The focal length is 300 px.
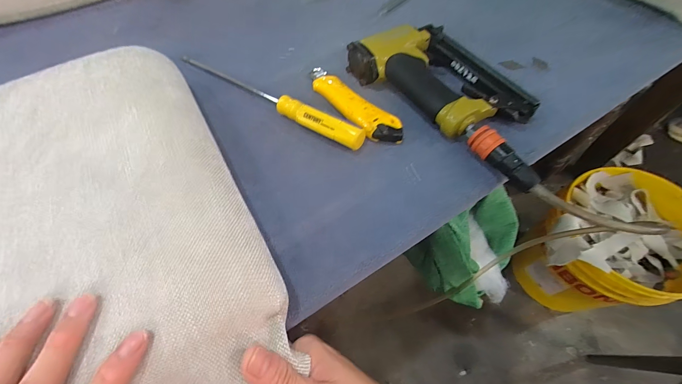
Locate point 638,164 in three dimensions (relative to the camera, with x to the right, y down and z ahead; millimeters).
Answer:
(1378, -129, 1400)

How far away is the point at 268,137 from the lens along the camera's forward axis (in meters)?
0.352

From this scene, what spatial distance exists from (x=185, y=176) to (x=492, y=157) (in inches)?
11.39

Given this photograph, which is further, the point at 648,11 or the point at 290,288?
the point at 648,11

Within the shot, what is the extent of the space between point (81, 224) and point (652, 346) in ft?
4.502

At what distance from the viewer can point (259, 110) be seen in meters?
0.375

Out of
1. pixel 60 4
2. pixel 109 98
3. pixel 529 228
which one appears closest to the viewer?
pixel 109 98

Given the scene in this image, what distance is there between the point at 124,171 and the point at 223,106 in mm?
157

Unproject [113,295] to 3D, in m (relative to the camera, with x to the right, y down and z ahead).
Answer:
(-0.155, 0.070, 0.205)

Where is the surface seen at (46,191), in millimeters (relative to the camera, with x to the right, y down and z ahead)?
(-245, 0, 250)

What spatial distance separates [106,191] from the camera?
0.248 metres

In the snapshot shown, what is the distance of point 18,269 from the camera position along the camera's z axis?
0.217 metres

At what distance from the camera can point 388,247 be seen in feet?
0.930

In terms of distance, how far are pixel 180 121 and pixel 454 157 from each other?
281 mm

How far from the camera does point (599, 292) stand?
743 mm

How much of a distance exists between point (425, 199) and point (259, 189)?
17.3 cm

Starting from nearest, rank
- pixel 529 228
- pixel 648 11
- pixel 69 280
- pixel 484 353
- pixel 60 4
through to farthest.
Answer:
pixel 69 280, pixel 648 11, pixel 60 4, pixel 484 353, pixel 529 228

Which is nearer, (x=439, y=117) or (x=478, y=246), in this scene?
(x=439, y=117)

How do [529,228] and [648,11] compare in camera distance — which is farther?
[529,228]

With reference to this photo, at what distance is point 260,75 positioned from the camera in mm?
415

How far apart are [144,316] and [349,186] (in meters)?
0.204

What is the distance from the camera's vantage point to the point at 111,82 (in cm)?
31.4

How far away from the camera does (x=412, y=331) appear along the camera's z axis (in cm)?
94.4
